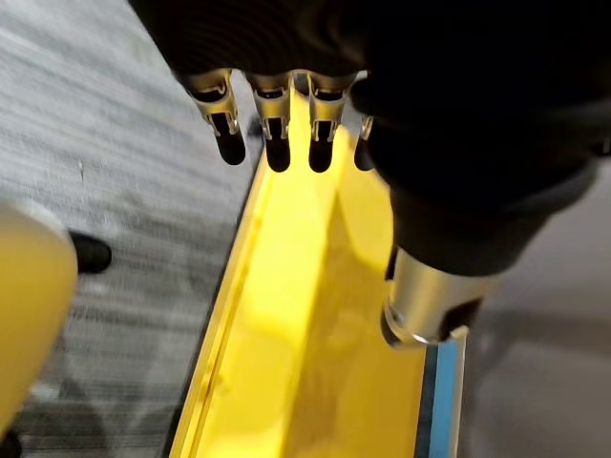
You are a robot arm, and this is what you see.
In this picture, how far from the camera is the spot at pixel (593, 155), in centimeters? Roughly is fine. It's roughly 5 centimeters from the lens.
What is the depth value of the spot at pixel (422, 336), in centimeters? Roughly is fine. It's about 11 centimeters away.
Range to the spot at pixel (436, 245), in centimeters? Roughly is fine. Its depth is about 7 centimeters.
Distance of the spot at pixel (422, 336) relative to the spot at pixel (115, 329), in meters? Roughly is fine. It comes to 0.58 meters.
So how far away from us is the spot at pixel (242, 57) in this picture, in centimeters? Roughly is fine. Close to 7 centimeters.
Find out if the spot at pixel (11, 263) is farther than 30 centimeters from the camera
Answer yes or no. no
